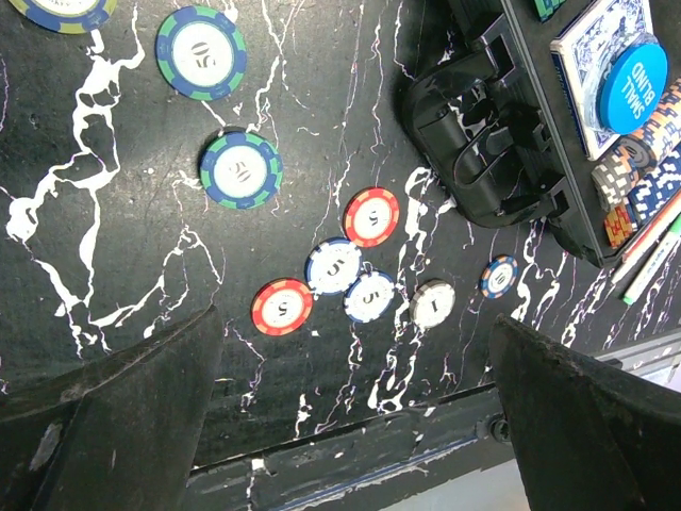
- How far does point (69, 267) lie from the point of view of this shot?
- roughly 22.5 cm
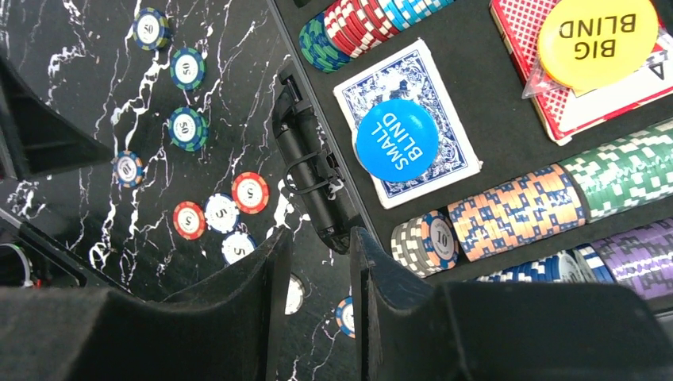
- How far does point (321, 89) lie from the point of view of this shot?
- roughly 24.2 cm
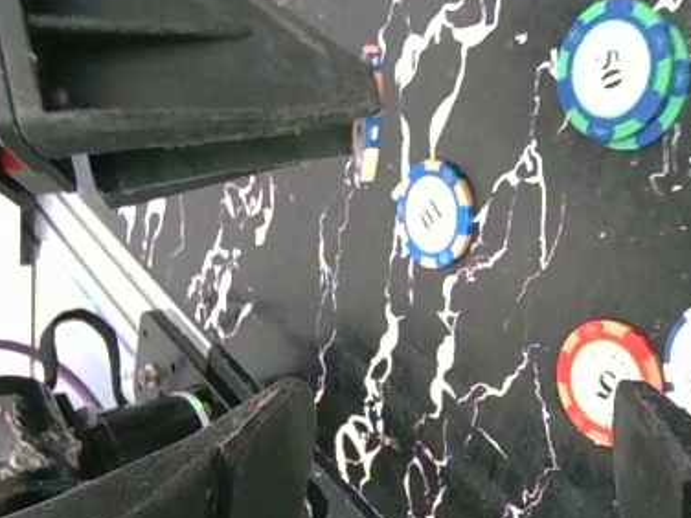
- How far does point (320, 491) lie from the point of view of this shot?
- roughly 38.8 cm
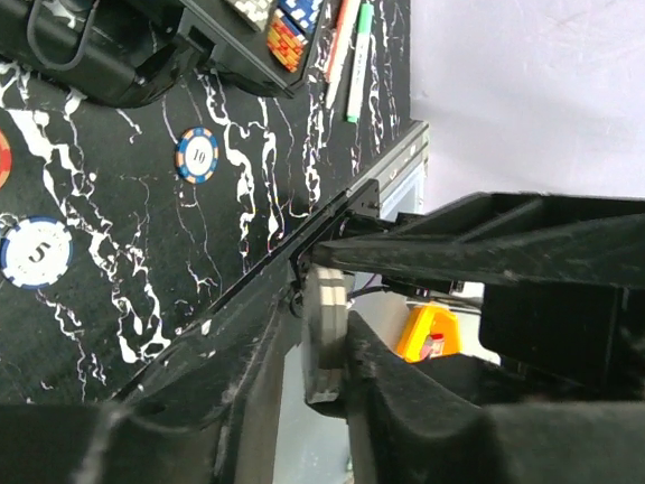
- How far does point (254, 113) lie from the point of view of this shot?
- roughly 40.0 cm
